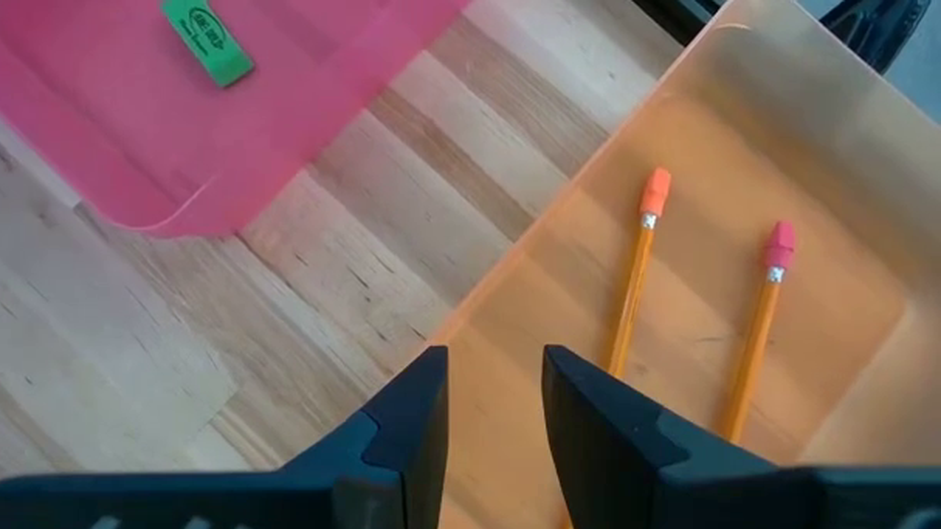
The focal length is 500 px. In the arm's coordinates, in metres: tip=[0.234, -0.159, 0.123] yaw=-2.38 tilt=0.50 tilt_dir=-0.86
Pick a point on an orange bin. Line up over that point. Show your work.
Orange bin: at (848, 231)
Where the gripper would land: (470, 358)
Offset right in the image ≈ 0.197 m
Offset up in the image ≈ 0.065 m
Image right, in the arm's axes = (cos(yaw), sin(yaw)) = (cos(-2.38), sin(-2.38)) = (-0.724, -0.690)
Image up, in the arm's axes = (-sin(yaw), cos(yaw)) = (0.690, -0.724)
Move = offset right × image right + offset up × image up = 0.197 × (-0.724, -0.690) + 0.065 × (0.690, -0.724) = (-0.098, -0.183) m
Goal = tip + move = (0.234, -0.159) + (-0.098, -0.183) = (0.136, -0.342) m
Distance to move = √((-0.098)² + (-0.183)²) = 0.208 m
Already lined up (within 0.02 m)? 0.208 ≥ 0.02, so no
